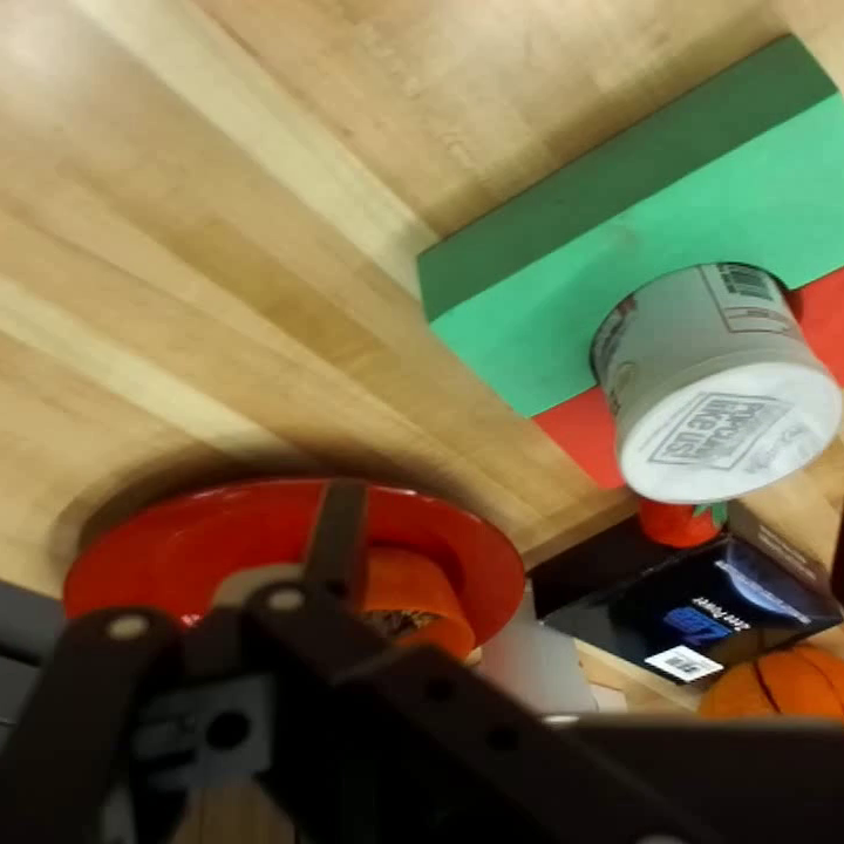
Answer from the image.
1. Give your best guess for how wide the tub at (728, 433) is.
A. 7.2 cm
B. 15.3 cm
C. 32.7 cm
A
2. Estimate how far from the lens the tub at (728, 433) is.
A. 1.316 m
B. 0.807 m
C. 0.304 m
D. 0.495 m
C
